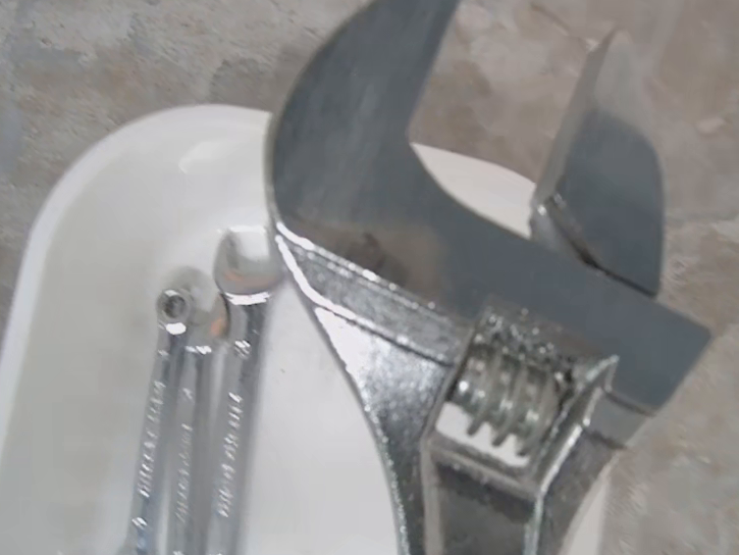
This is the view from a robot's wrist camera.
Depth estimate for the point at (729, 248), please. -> 10in
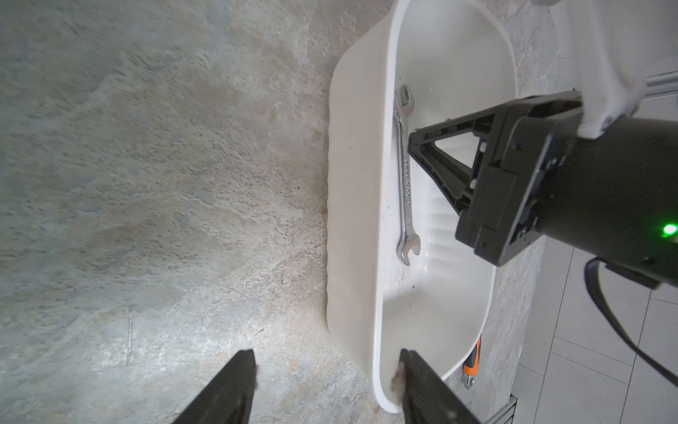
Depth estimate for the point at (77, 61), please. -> 4in
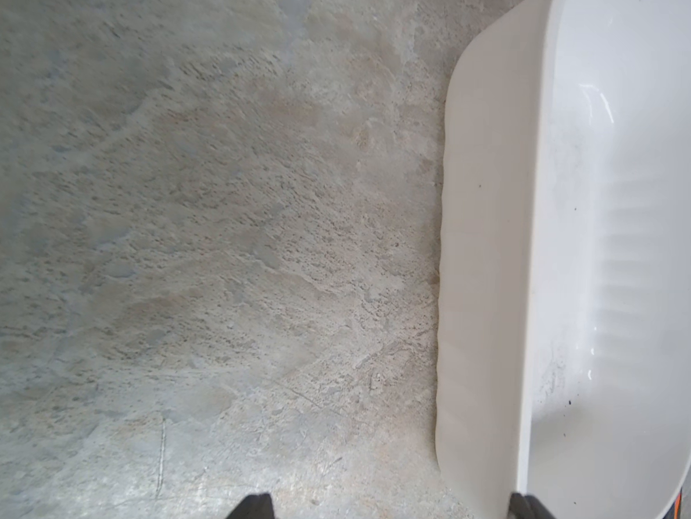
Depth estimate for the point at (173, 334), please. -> 5in
